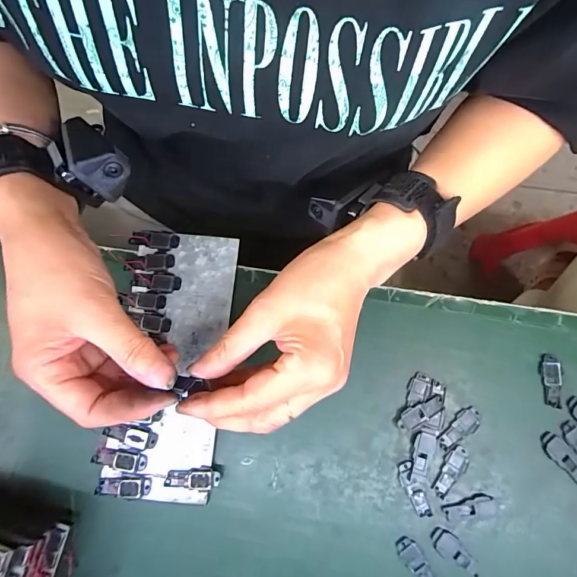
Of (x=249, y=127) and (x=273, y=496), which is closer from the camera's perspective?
(x=249, y=127)

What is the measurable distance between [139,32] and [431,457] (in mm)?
330

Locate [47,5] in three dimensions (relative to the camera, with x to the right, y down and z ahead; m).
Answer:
(-0.115, -0.135, 0.186)

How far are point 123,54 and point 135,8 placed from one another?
0.025 meters

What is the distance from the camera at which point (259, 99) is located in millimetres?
215

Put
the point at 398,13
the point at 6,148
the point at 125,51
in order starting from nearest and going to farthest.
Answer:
1. the point at 398,13
2. the point at 125,51
3. the point at 6,148

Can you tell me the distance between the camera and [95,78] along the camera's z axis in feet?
0.709

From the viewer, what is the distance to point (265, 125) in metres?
0.235

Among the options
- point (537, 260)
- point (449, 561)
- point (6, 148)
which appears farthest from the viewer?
point (537, 260)

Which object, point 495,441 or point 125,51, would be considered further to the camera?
point 495,441

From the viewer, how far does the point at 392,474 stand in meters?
0.294

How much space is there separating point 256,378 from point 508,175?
0.231 m

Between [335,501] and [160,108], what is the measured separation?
11.69 inches

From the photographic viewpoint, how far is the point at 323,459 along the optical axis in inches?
11.68

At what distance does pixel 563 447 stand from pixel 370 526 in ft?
0.516

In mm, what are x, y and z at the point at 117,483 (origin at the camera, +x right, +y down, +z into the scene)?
(-125, 143, 285)

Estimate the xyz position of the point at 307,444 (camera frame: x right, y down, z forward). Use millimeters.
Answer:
(14, 120, 299)

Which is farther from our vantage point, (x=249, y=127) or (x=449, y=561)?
(x=449, y=561)

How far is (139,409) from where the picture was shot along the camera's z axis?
8.35 inches

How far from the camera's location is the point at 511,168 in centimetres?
28.1

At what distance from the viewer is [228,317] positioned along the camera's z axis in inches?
12.18

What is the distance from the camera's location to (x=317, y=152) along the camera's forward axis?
254 mm

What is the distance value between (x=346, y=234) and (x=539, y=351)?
194 mm
